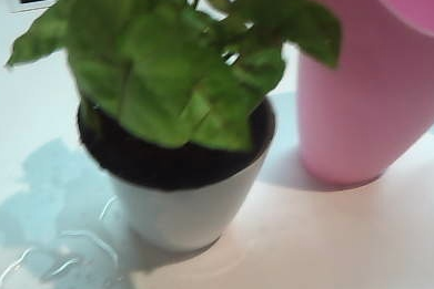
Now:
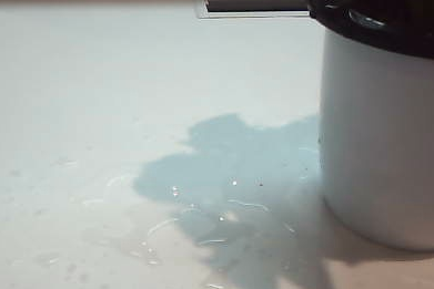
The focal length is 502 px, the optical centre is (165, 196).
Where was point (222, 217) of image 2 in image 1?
[58, 251]
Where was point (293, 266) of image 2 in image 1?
[110, 284]
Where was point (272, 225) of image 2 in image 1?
[94, 250]
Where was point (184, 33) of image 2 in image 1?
[2, 37]
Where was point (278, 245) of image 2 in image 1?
[99, 267]
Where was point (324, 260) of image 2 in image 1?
[130, 273]
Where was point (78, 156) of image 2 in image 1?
out of view
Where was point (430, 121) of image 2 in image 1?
[166, 208]
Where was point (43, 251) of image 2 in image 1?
out of view
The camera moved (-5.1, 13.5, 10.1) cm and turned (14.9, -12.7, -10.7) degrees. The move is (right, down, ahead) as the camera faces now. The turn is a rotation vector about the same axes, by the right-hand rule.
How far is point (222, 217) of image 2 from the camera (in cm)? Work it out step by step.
Match in image 1: (58, 251)
Lens distortion: small
Without the rotation = (58, 251) rotated by (-14.9, 12.7, 10.7) degrees = (147, 375)
Parallax in y = 375 - 217 = 158 px
Pixels from centre = 375 - 196 = 179 px
Depth = (focal length * move down - pixels from centre * move ahead) / parallax = (502 * 13.5 - 179 * 10.1) / 158 = (6777 - 1807.9) / 158 = 4969.1 / 158 = 31.5 cm
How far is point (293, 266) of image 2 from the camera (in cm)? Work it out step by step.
Match in image 1: (110, 284)
Lens distortion: small
Without the rotation = (110, 284) rotated by (-14.9, 12.7, 10.7) degrees = (192, 425)
Parallax in y = 425 - 266 = 159 px
Pixels from centre = 425 - 196 = 229 px
Depth = (focal length * move down - pixels from centre * move ahead) / parallax = (502 * 13.5 - 229 * 10.1) / 159 = (6777 - 2312.9) / 159 = 4464.1 / 159 = 28.1 cm
